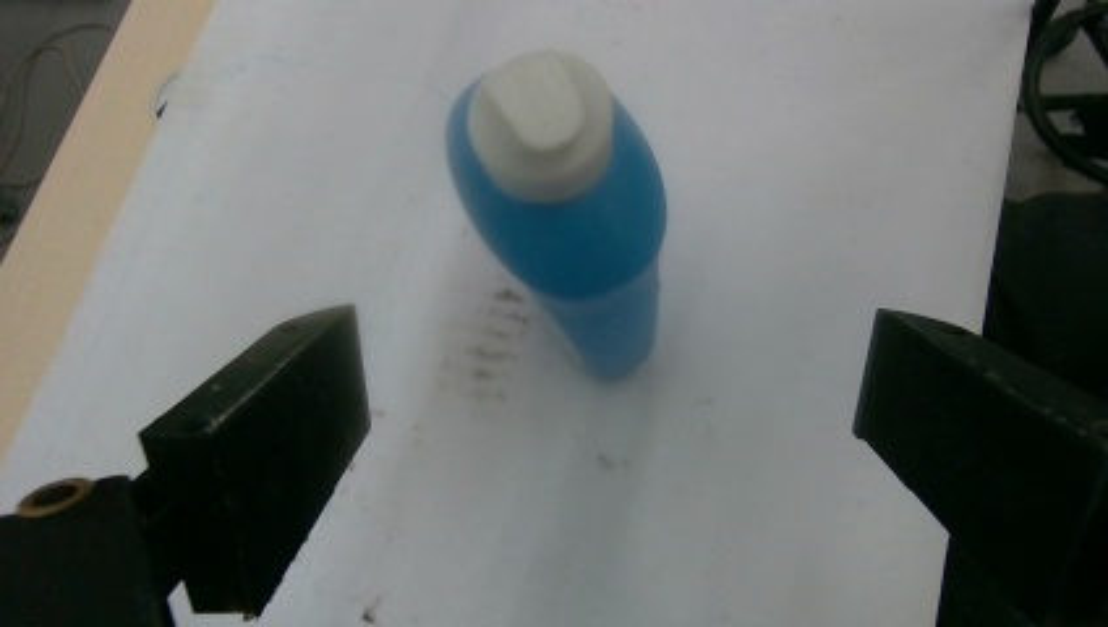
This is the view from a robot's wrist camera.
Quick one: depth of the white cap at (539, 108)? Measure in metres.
0.116 metres
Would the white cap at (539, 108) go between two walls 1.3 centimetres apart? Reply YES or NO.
NO
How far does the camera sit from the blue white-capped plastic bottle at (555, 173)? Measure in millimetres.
119 millimetres
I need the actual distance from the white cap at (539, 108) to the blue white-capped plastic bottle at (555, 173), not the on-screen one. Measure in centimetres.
1.3 centimetres
